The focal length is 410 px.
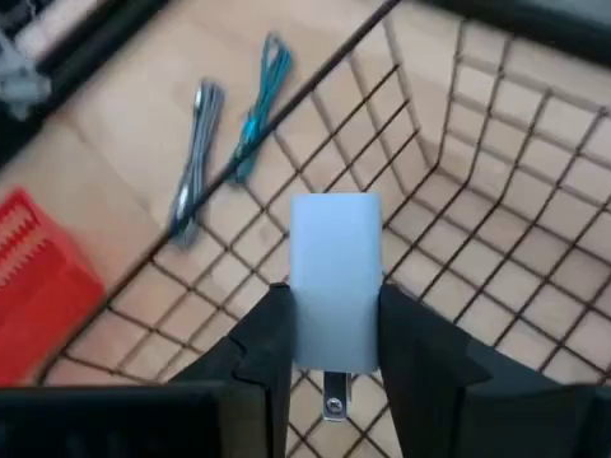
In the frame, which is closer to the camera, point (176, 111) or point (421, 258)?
point (421, 258)

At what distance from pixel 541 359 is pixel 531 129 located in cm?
13.1

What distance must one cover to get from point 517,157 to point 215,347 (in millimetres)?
260

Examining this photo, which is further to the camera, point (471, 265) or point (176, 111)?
point (176, 111)

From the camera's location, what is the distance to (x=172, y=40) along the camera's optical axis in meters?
0.450

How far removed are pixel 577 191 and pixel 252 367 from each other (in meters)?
0.279

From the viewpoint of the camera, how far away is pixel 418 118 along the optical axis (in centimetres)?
32.7

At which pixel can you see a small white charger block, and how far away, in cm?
(334, 280), 10.1 cm

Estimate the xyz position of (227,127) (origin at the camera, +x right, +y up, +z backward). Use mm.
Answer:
(-72, 92, -375)

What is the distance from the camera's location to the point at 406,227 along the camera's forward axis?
0.955 ft

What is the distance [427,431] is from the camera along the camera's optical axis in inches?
2.81

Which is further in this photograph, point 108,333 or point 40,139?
point 40,139

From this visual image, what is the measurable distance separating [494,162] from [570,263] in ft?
0.274

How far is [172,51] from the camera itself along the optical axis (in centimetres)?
44.2

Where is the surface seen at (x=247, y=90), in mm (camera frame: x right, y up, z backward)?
(-55, 130, -388)

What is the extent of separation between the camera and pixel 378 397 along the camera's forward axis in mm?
251

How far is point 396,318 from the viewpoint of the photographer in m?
0.085

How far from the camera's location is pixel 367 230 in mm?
102
